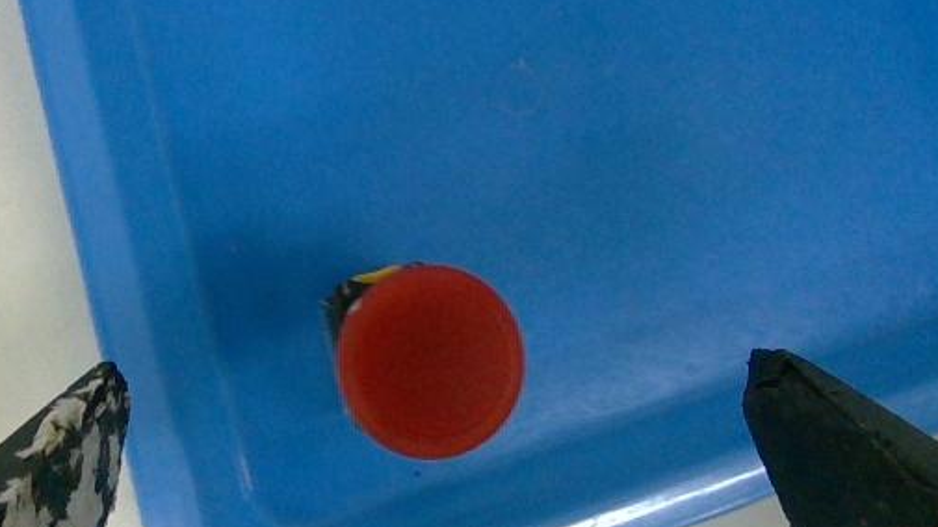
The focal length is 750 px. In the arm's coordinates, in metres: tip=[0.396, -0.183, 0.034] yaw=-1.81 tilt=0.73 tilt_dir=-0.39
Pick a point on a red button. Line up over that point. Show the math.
Red button: pixel (428, 359)
Where the gripper would land: (392, 382)
Error right in the picture ~ 0.007 m
Error up in the picture ~ 0.004 m
Picture right, in the arm's axes = (cos(yaw), sin(yaw)) = (cos(-1.81), sin(-1.81)) = (-0.237, -0.972)
Picture up, in the arm's axes = (-sin(yaw), cos(yaw)) = (0.972, -0.237)
Move = error right * picture right + error up * picture up = 0.007 * (-0.237, -0.972) + 0.004 * (0.972, -0.237) = (0.002, -0.008) m
Goal = tip + move = (0.396, -0.183) + (0.002, -0.008) = (0.398, -0.191) m
Distance to move = sqrt(0.002**2 + (-0.008)**2) = 0.008 m
Lined up before the move (within 0.02 m)? 0.008 < 0.02, so yes
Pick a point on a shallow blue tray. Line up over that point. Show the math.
Shallow blue tray: pixel (121, 312)
Where the gripper would land: (392, 382)
Error right in the picture ~ -0.062 m
Error up in the picture ~ 0.018 m
Picture right, in the arm's axes = (cos(yaw), sin(yaw)) = (cos(-1.81), sin(-1.81)) = (-0.237, -0.972)
Picture up, in the arm's axes = (-sin(yaw), cos(yaw)) = (0.972, -0.237)
Move = error right * picture right + error up * picture up = -0.062 * (-0.237, -0.972) + 0.018 * (0.972, -0.237) = (0.032, 0.056) m
Goal = tip + move = (0.396, -0.183) + (0.032, 0.056) = (0.428, -0.127) m
Distance to move = sqrt(0.032**2 + 0.056**2) = 0.064 m
Lined up before the move (within 0.02 m)? 0.064 >= 0.02, so no
